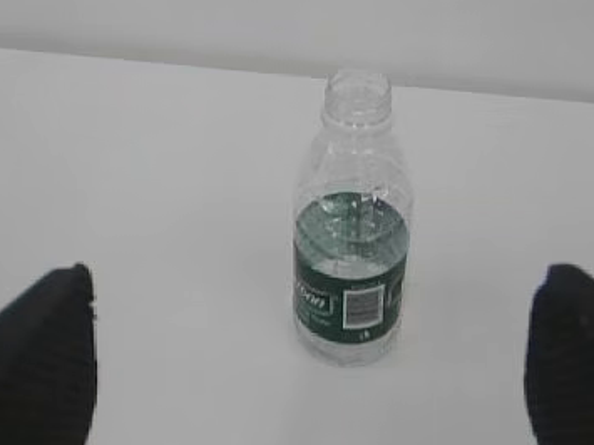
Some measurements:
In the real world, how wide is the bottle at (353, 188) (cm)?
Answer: Approximately 5.5 centimetres.
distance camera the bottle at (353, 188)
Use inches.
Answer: About 14.8 inches from the camera.
